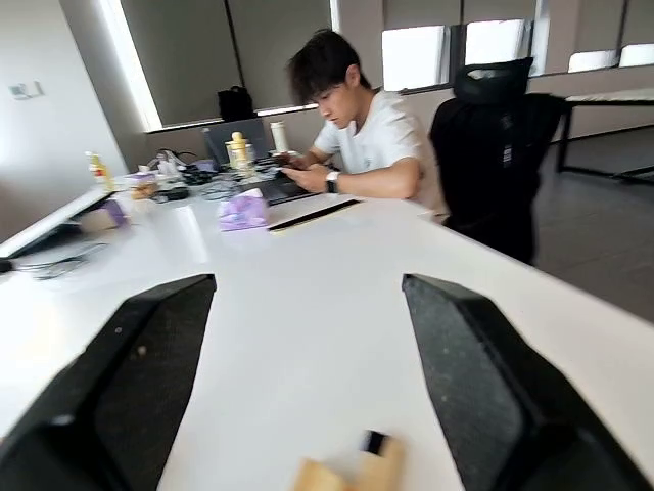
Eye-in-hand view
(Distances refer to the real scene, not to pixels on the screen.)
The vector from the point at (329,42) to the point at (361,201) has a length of 43cm.
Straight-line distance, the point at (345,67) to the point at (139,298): 94cm.
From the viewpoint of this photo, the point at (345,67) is 84cm away.
